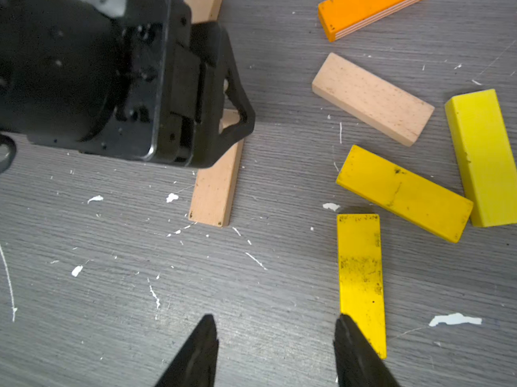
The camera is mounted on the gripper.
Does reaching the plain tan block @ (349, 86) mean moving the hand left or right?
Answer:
right
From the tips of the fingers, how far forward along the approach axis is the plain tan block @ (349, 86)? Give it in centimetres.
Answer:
15.5 centimetres
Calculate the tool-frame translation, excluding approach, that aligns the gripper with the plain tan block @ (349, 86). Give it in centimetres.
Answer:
5.0 centimetres to the right, 5.0 centimetres up
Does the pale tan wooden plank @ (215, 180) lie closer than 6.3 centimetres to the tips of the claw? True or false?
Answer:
false
